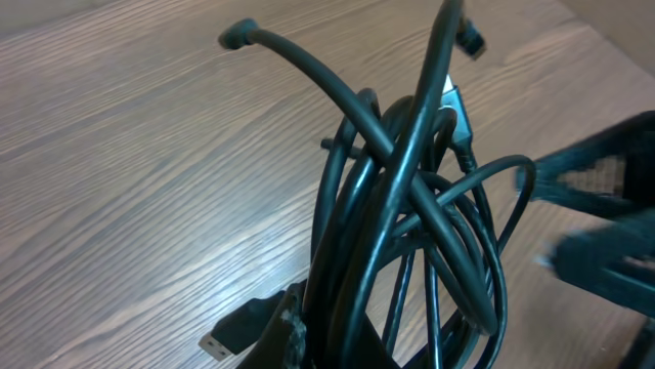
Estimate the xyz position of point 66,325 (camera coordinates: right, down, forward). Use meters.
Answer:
(-0.234, 0.125, 0.294)

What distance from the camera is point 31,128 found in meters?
0.361

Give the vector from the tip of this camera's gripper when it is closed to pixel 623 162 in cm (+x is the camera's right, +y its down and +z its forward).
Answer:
(16.2, -4.6, 8.4)

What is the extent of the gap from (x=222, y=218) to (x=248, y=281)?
72mm

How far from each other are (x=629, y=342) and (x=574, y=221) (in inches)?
5.74

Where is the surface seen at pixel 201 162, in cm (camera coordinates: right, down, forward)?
(-14.5, -2.6, 37.9)

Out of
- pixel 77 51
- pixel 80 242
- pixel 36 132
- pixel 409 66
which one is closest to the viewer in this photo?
pixel 80 242

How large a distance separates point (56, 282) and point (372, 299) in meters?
0.303

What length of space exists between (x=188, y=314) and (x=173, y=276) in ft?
0.131

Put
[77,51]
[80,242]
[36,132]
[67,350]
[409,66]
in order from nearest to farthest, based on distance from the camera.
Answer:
[67,350], [80,242], [36,132], [77,51], [409,66]

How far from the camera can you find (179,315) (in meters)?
0.312

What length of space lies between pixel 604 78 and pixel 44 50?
33.31 inches

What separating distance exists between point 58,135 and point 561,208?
620 millimetres

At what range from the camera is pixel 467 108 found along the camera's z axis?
0.486m

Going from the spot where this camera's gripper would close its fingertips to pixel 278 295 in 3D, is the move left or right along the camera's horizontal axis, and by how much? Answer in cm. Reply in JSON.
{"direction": "left", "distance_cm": 4.9}

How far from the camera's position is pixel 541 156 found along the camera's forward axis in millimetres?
474

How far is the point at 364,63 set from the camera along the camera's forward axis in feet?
1.596

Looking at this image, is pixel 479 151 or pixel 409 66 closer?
pixel 479 151

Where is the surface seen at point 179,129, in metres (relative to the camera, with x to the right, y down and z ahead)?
(-0.176, -0.065, 0.391)

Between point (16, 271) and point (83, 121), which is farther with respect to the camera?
point (83, 121)

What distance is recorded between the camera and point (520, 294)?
0.380 m

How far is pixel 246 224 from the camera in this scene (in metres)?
0.359

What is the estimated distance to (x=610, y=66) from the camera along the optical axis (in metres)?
0.591

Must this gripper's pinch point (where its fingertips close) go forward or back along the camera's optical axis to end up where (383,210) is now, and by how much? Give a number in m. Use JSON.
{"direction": "back", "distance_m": 0.018}

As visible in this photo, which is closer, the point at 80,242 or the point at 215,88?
the point at 80,242

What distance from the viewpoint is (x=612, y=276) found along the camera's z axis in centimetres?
10.6

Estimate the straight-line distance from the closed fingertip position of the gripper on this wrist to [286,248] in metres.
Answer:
0.267
